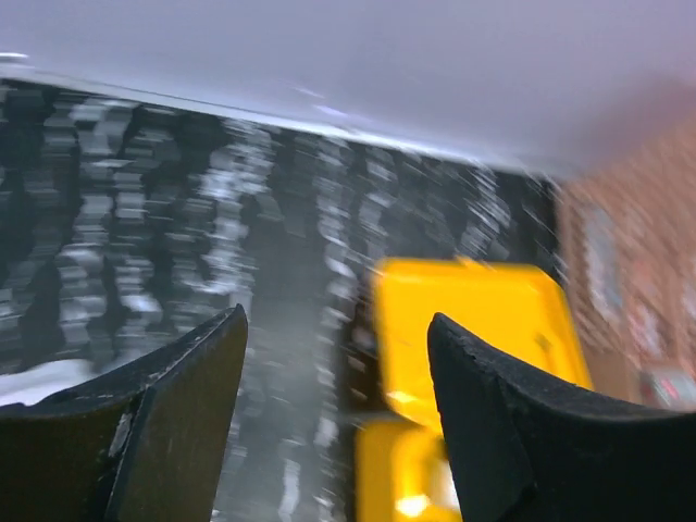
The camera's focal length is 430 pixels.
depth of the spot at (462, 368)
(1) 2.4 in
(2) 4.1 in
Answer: (2) 4.1 in
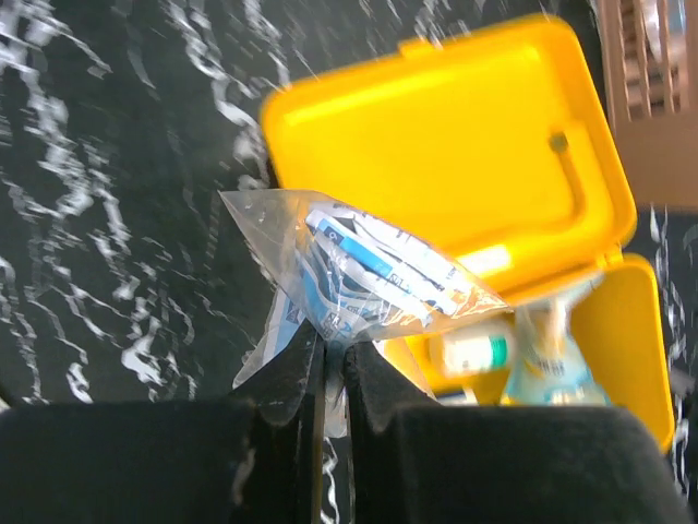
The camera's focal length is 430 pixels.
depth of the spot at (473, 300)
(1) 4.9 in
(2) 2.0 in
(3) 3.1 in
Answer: (1) 4.9 in
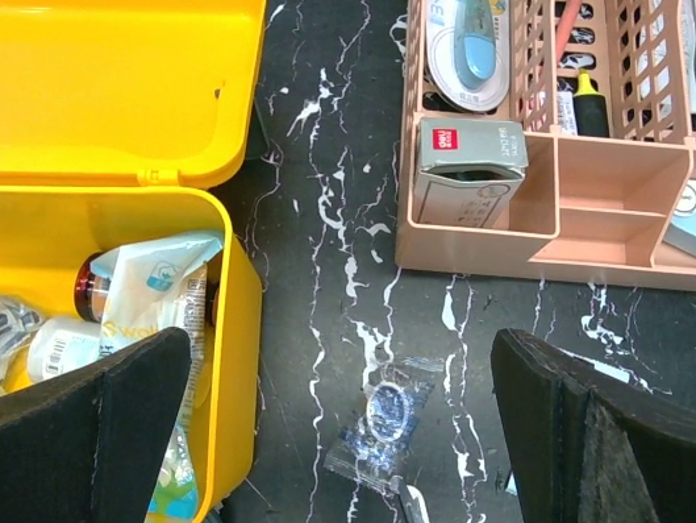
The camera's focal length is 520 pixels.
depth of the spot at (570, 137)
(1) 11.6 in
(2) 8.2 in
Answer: (1) 11.6 in
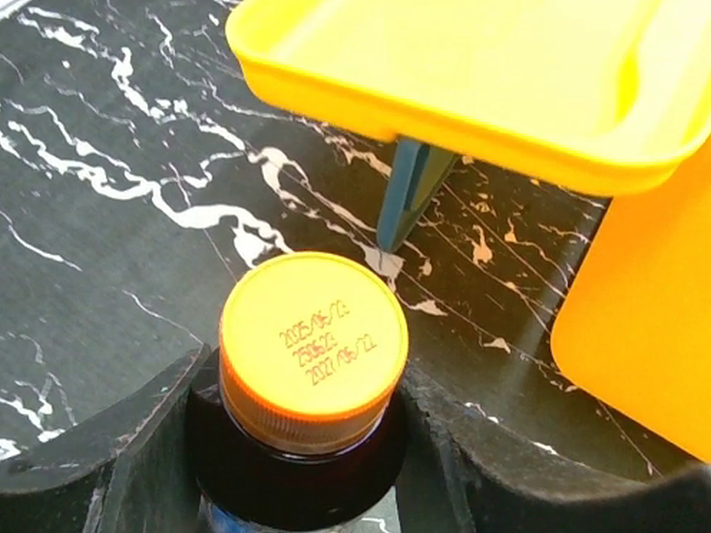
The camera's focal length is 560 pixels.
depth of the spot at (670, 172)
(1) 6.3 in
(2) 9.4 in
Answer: (1) 6.3 in
